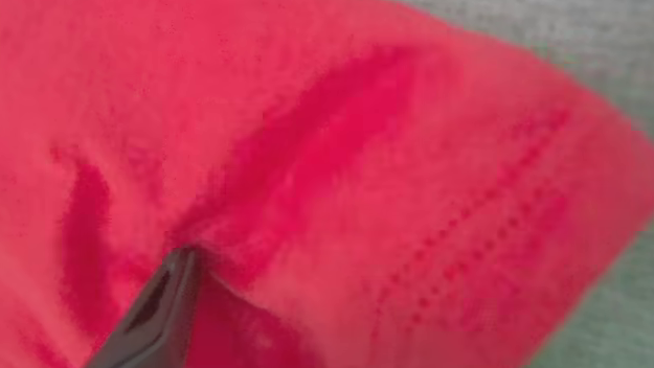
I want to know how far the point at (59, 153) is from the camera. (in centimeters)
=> About 11.5 centimeters
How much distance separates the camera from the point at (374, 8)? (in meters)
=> About 0.093 meters
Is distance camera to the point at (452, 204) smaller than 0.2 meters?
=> Yes
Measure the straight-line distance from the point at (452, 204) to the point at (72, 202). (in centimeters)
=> About 8.3 centimeters
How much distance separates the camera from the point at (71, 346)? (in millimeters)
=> About 116 millimeters
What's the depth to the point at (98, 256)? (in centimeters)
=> About 11.5 centimeters
